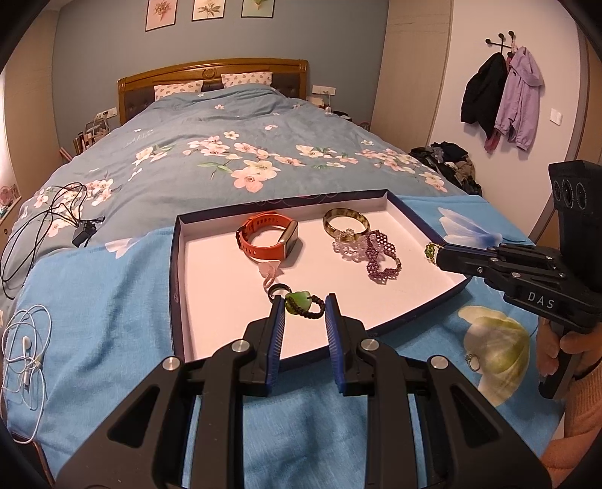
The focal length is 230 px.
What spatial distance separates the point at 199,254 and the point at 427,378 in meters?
0.240

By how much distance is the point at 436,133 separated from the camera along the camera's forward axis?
5.256 ft

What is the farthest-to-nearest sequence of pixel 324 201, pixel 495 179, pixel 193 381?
pixel 495 179
pixel 324 201
pixel 193 381

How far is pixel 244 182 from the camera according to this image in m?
0.479

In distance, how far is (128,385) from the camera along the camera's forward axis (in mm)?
118

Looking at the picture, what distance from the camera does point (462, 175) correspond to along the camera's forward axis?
1320mm

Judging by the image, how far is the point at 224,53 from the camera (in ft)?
4.804

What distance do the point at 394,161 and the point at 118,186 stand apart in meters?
0.960

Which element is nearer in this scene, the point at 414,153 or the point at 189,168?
the point at 189,168

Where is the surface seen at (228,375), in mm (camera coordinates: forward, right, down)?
(64, -24, 43)

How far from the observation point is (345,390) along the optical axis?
66 millimetres

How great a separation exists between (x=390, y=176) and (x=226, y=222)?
0.579 meters

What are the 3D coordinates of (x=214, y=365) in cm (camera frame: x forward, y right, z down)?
(6.8, -3.1, 4.2)

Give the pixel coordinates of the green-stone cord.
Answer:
(303,303)

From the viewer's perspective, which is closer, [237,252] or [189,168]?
[237,252]

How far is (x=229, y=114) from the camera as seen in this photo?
3.821ft

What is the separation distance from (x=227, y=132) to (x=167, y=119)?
69.2cm

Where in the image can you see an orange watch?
(269,239)

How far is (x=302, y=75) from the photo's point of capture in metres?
1.782
